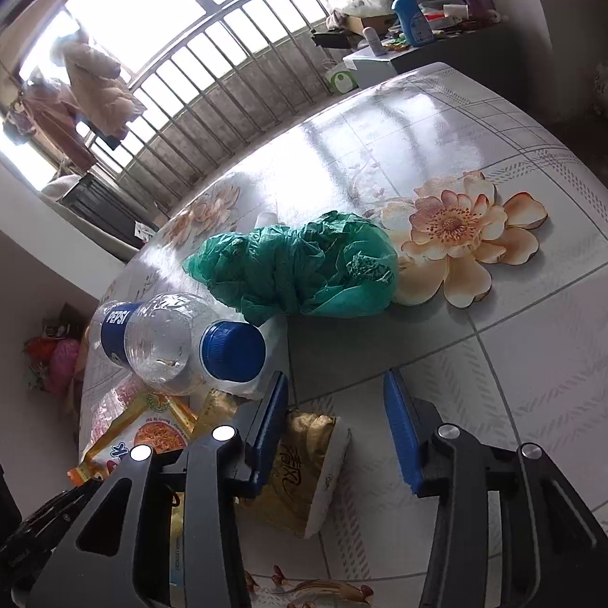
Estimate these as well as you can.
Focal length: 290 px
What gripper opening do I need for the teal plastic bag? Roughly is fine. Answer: about 4 cm
